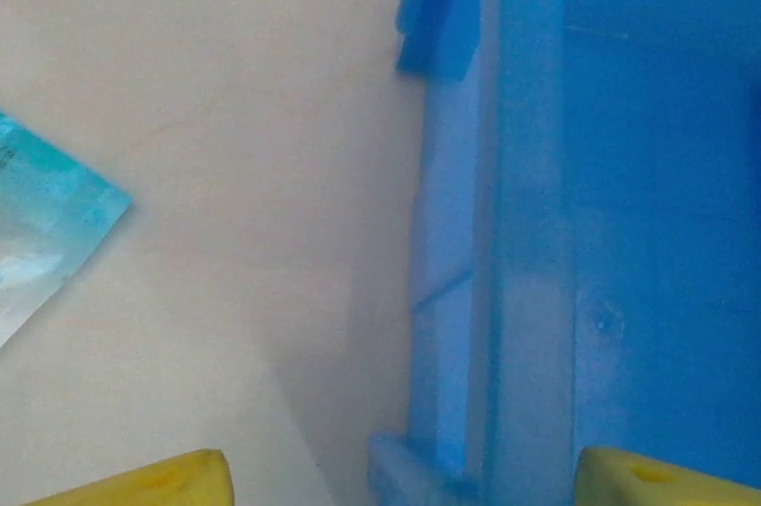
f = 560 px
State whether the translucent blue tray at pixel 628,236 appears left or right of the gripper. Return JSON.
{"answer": "right"}
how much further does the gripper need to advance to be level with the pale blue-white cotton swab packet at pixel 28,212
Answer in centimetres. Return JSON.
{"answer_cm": 8.1}
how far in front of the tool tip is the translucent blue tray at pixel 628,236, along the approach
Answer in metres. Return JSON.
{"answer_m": 0.111}
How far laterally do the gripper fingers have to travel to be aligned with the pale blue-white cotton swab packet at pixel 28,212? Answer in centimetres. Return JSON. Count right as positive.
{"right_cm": -10.8}
